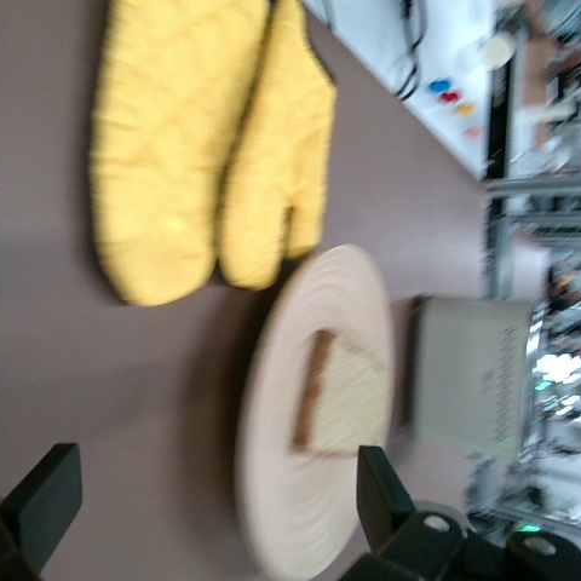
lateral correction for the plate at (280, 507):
Right
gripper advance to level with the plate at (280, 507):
24.0 centimeters
